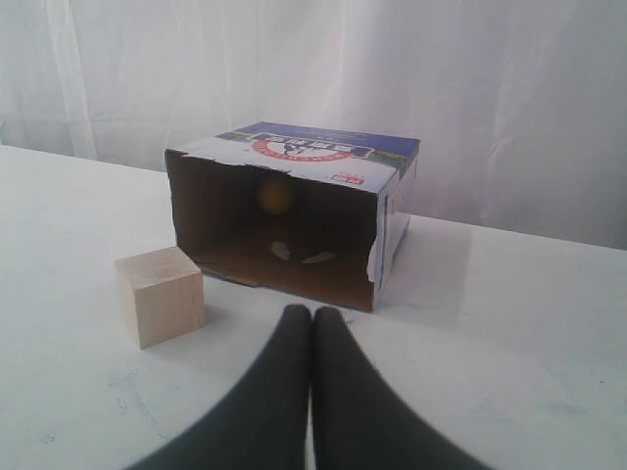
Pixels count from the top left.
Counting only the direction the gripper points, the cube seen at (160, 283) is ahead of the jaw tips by 27 centimeters.
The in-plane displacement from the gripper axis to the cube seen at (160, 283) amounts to 13 centimeters left and 13 centimeters down.
